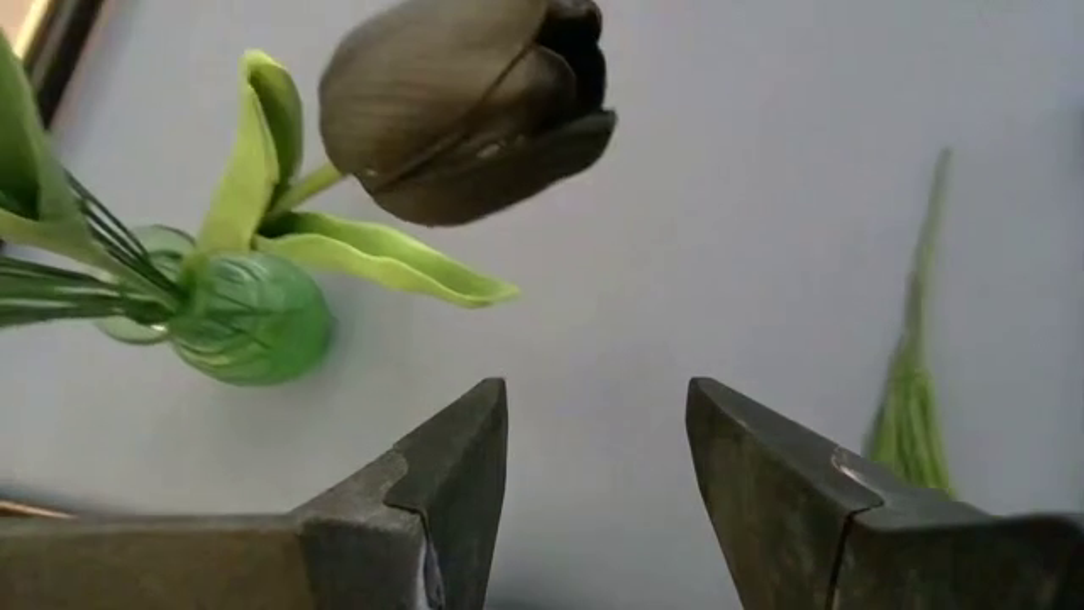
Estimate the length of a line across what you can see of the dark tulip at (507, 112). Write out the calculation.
Physical size: about 4.3 cm
Opposite edges: (320, 112), (613, 112)
Size in the image = 613 - 320 = 293 px
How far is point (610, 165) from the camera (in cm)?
38.0
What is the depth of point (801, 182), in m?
0.385
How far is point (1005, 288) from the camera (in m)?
0.376
